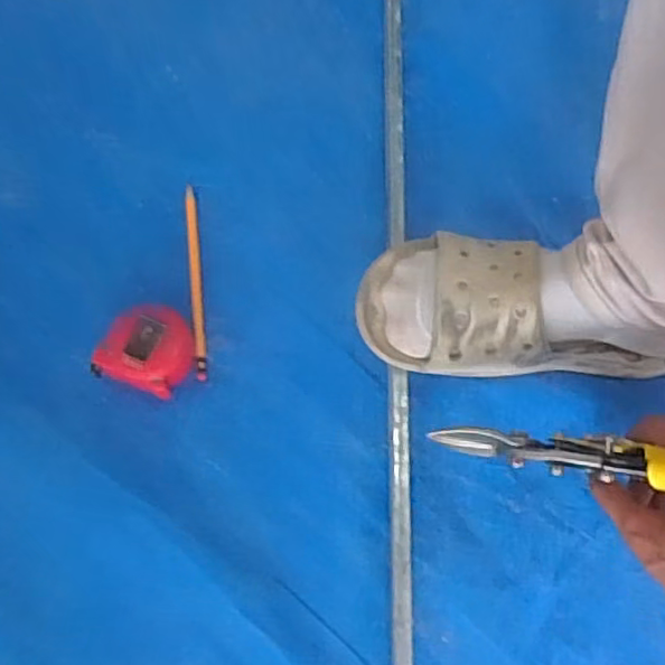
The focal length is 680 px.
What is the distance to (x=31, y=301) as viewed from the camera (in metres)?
0.540

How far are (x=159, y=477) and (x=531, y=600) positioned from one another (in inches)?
11.02

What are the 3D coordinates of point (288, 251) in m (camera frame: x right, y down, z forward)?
(-0.037, -0.068, 0.568)

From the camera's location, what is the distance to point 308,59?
656 millimetres

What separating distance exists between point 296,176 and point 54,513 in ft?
1.108

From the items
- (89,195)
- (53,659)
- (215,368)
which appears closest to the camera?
(53,659)

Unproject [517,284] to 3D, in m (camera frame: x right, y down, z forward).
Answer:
(0.132, -0.034, 0.482)

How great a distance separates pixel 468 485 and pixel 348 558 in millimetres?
105

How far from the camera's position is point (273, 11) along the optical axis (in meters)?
0.681

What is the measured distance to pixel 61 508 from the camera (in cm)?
48.9

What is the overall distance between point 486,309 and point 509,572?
189 millimetres

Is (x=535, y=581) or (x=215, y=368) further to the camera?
(x=215, y=368)

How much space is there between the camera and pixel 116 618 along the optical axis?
1.529 ft

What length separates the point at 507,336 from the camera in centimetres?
47.6

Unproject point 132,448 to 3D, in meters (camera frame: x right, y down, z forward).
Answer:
(-0.148, 0.086, 0.502)

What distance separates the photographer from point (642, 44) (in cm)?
34.1

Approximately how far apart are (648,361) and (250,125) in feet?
1.308

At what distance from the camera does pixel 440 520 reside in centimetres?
49.7

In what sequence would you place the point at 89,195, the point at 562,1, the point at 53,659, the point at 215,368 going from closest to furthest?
the point at 53,659, the point at 215,368, the point at 89,195, the point at 562,1

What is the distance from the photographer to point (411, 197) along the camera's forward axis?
59.1 centimetres

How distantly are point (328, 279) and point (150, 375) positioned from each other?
6.37 inches

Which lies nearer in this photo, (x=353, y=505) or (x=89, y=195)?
(x=353, y=505)
